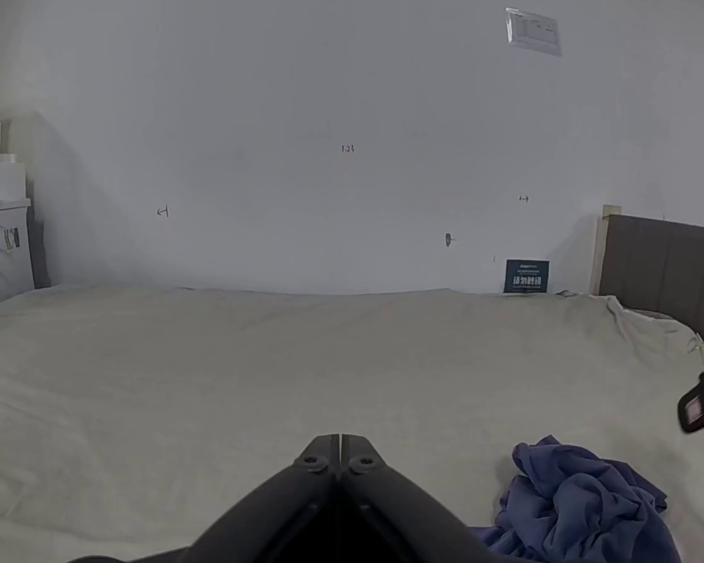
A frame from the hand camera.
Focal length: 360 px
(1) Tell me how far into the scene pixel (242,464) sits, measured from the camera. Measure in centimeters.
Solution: 36.3 centimeters.
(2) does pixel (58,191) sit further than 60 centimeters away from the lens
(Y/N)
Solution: Y.
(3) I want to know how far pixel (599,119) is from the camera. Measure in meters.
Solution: 1.051 meters.
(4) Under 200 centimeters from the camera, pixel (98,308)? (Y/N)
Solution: Y.
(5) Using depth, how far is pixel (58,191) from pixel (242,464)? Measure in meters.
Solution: 1.407 meters.
